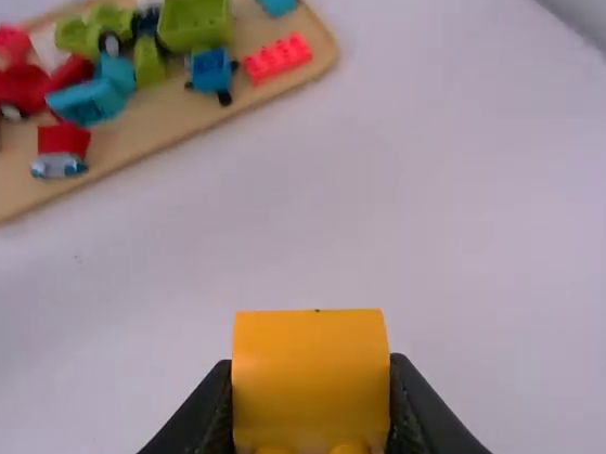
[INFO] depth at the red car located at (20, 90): 42.2 cm
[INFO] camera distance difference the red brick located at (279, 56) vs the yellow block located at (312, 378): 32.4 cm
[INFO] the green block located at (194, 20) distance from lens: 42.3 cm
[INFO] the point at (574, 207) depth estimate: 30.9 cm
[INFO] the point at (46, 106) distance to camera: 43.0 cm
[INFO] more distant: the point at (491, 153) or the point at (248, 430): The point at (491, 153)
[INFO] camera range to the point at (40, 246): 36.5 cm
